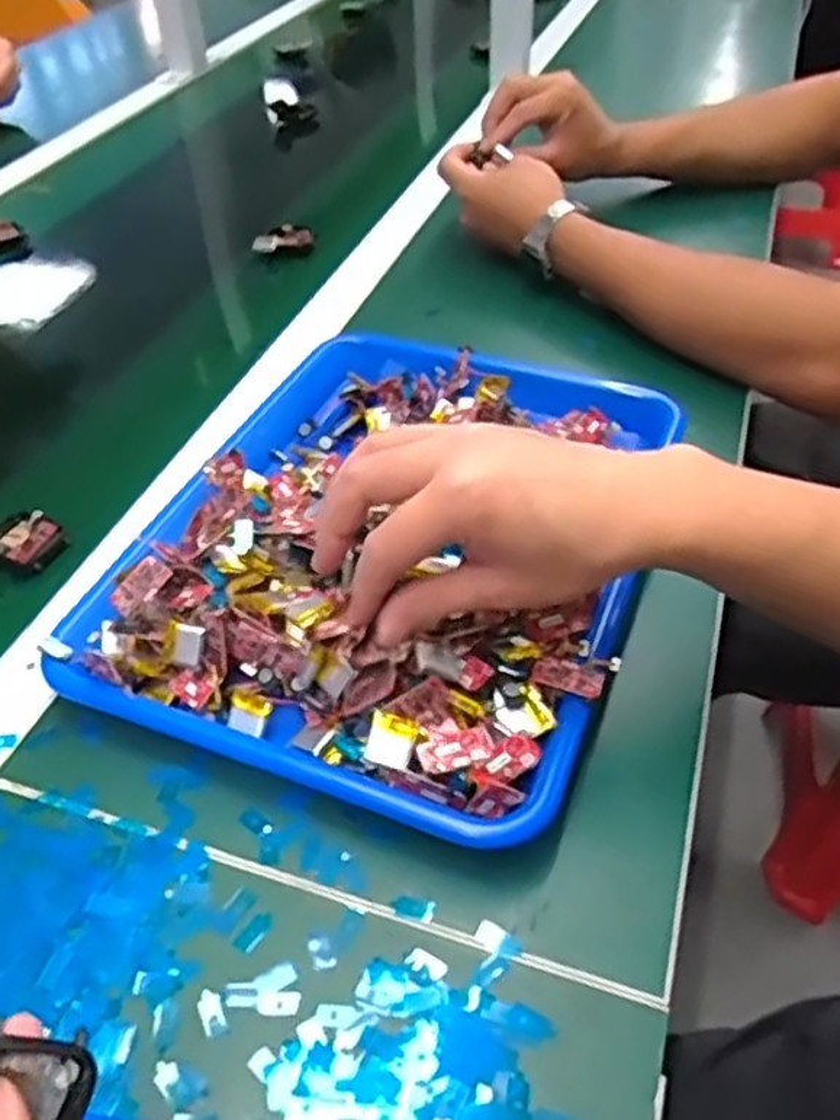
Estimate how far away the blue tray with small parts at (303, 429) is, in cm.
48.9
